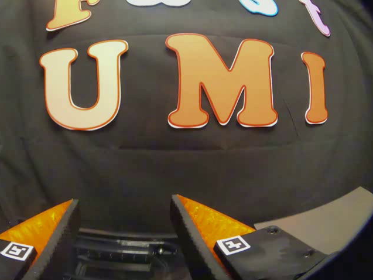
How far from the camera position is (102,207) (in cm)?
57.1

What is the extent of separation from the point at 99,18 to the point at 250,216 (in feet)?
3.121

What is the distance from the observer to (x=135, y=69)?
50.0 cm

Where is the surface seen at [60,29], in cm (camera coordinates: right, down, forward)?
(-39.9, -44.0, 44.8)

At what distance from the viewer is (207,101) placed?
0.534 m

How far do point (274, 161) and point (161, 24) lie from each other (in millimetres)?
618

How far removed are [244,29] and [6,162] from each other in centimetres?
99.0

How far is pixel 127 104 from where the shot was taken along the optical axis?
1.687ft

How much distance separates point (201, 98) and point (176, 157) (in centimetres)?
20.4

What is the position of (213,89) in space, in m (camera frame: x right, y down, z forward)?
(0.083, -0.160, 0.530)

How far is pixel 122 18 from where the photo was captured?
0.479 m

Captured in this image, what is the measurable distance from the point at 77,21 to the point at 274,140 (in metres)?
0.801

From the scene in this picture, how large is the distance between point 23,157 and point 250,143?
2.534 ft

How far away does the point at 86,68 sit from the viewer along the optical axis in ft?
1.583

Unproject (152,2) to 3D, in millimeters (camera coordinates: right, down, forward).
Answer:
(-68, -530, 489)

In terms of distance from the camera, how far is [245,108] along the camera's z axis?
0.549m

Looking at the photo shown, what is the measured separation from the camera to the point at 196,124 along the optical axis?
54.1 centimetres

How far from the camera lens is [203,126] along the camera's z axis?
0.548 metres
